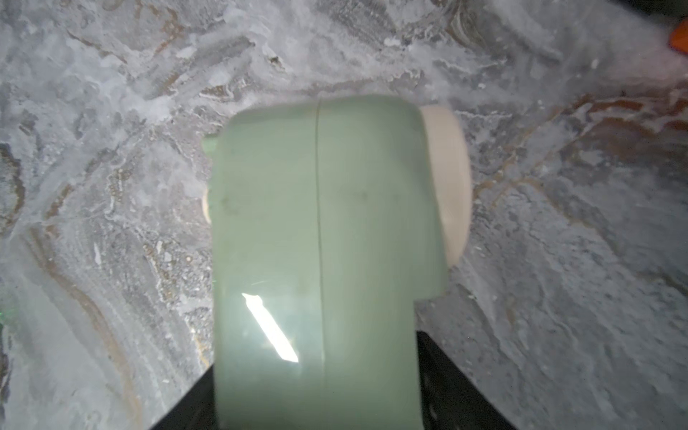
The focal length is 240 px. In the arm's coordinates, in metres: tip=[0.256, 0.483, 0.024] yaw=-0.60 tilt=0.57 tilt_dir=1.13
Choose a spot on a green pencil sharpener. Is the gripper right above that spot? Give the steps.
Green pencil sharpener: pixel (320, 223)
Going straight down, the gripper lands at: (337, 335)
Gap right in the picture ≈ 0.000 m
Gap up in the picture ≈ 0.044 m
Picture right, in the arm's axes = (cos(yaw), sin(yaw)) = (cos(-0.60), sin(-0.60)) = (0.825, -0.565)
Picture up, in the arm's axes = (-sin(yaw), cos(yaw)) = (0.565, 0.825)
Move = gap right × picture right + gap up × picture up = 0.000 × (0.825, -0.565) + 0.044 × (0.565, 0.825) = (0.025, 0.036) m
Goal = tip + move = (0.256, 0.483) + (0.025, 0.036) = (0.281, 0.519) m
Length of the move = √(0.025² + 0.036²) = 0.044 m
Lined up (within 0.02 m)? 0.044 ≥ 0.02, so no
